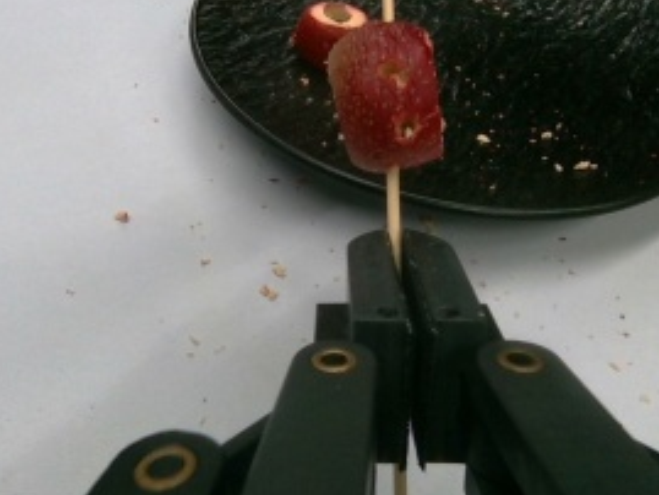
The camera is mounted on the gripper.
Tell me how far into the scene point (260,260) sits, measured from the camera.
roughly 6.4 inches

Please report the distance between the lens and point (569,224).
roughly 7.0 inches

What's the z-distance of point (6,354) from the camera?
roughly 5.5 inches

What's farther from the viewpoint: point (518,128) or point (547,1)?
point (547,1)

Taking depth into account, what's the distance between point (569,224) and point (160,116)?
roughly 6.0 inches

